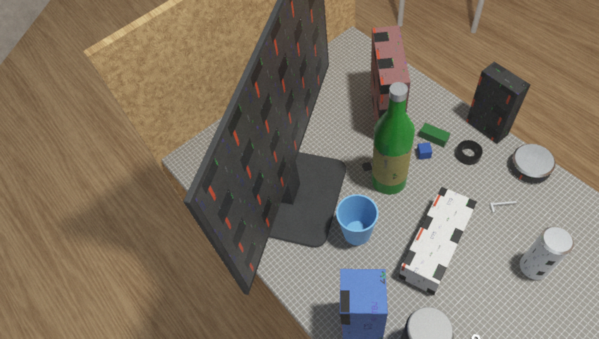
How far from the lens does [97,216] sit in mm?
2127

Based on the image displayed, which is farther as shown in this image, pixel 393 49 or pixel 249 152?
pixel 393 49

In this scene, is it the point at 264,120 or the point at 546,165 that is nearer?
the point at 264,120

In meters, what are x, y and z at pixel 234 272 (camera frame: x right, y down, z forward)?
(-0.098, 0.155, 0.716)

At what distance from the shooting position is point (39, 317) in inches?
74.96

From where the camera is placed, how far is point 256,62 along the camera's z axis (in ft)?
2.098

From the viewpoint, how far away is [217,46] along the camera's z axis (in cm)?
104.2

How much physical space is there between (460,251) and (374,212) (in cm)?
19.3

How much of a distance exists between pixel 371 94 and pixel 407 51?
1.397 m

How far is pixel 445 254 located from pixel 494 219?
6.78 inches

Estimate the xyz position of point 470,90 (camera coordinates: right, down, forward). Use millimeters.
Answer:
(819, -381, 2283)

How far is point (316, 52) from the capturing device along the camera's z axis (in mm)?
936

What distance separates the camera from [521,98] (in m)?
0.963

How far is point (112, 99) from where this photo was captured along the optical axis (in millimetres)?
2496

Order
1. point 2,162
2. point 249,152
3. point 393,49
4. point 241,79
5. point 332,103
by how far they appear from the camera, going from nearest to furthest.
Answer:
point 241,79, point 249,152, point 393,49, point 332,103, point 2,162

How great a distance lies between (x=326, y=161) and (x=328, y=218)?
0.475 feet

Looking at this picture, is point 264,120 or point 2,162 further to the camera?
point 2,162

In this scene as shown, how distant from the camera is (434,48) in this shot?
2.450m

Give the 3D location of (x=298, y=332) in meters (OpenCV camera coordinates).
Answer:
(-0.004, 0.607, 1.766)

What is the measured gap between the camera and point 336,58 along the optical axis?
126.6 cm

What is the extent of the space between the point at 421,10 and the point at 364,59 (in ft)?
5.113

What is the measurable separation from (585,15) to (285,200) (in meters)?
2.255

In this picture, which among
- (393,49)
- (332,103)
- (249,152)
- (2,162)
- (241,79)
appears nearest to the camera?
(241,79)
